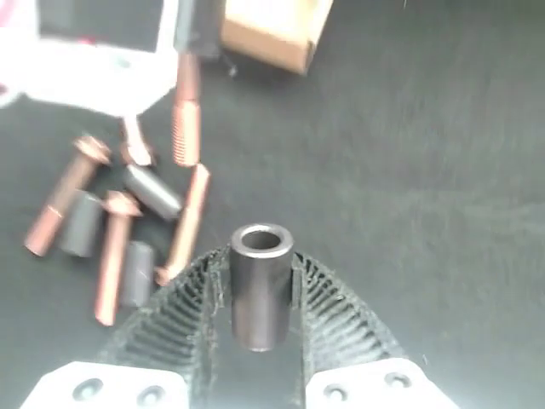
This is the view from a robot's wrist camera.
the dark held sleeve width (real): 2cm
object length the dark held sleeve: 4cm
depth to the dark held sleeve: 12cm
